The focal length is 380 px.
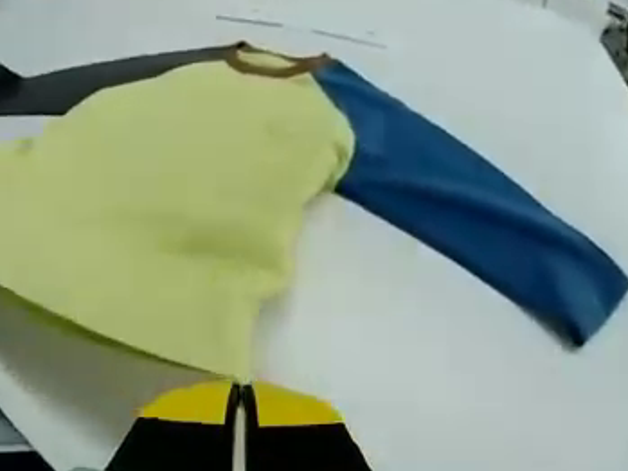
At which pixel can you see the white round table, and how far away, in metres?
(450,351), 0.220 metres

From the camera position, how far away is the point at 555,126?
38.3 cm

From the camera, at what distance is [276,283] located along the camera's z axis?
24.1 centimetres

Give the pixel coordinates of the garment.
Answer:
[162,200]

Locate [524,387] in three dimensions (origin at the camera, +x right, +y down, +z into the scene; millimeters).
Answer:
(139, 97, 204)

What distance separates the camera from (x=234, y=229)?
25.6cm

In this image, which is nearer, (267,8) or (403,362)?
(403,362)

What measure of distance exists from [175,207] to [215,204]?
30 mm

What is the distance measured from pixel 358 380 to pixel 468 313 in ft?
0.284

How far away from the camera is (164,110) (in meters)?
0.356

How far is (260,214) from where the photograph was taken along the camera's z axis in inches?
10.60

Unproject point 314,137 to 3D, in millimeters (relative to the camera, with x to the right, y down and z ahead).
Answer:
(2, -87, 333)

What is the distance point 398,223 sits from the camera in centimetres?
28.1

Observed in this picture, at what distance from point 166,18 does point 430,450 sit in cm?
69.5

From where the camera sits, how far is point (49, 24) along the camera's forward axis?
608mm

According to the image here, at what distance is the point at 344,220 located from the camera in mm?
281

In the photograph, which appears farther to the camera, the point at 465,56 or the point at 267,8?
the point at 267,8

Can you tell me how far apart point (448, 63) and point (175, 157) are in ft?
1.232

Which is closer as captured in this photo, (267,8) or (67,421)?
(67,421)
